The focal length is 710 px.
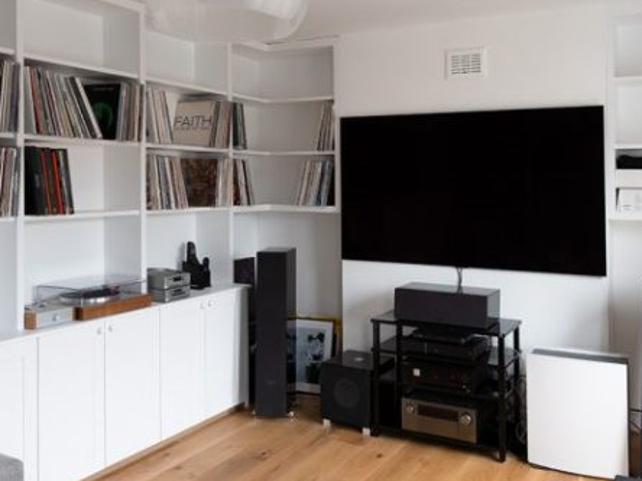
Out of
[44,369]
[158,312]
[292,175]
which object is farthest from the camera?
[292,175]

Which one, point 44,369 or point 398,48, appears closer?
point 44,369

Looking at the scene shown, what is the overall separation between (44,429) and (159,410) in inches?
28.3

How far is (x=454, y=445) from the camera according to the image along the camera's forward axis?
3.88m

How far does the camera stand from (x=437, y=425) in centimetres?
388

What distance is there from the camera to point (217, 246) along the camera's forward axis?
14.8 ft

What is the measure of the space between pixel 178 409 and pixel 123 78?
1.81 meters

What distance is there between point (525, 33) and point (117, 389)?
9.40ft

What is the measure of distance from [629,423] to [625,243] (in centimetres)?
95

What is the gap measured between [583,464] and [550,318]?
0.79 m

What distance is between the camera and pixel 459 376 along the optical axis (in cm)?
382

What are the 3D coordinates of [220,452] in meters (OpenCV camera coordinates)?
(-0.52, 1.10, 3.82)

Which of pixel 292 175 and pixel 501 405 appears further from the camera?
pixel 292 175

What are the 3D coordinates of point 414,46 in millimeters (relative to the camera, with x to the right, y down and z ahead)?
(568, -1178, 4208)

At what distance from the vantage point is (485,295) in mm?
3752

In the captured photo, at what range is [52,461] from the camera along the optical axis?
3.25 m

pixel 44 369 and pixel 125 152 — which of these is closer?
pixel 44 369

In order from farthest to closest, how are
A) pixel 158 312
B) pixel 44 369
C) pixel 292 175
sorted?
pixel 292 175
pixel 158 312
pixel 44 369

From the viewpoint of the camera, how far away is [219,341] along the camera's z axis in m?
4.24

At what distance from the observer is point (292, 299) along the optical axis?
15.5ft

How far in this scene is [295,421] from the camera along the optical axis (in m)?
4.30

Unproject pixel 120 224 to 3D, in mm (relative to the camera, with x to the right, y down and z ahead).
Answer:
(-1077, -95, 3886)

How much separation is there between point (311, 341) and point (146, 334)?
128 centimetres
